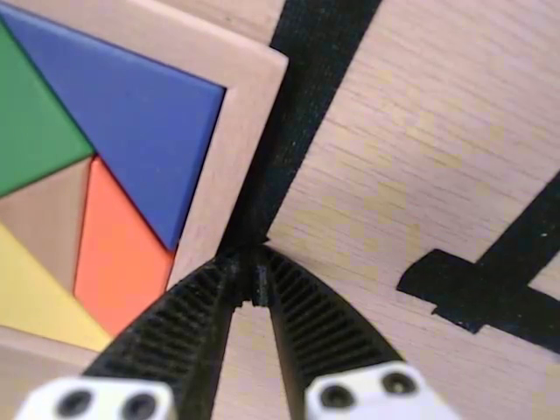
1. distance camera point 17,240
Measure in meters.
approx. 0.111 meters
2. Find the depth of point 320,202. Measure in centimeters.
approx. 11.0 centimeters
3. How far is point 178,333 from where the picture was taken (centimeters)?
approx. 8.8 centimeters
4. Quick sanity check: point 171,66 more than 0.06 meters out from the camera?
yes
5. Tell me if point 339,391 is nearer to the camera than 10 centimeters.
yes
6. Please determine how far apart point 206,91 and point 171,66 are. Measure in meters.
approx. 0.009 meters
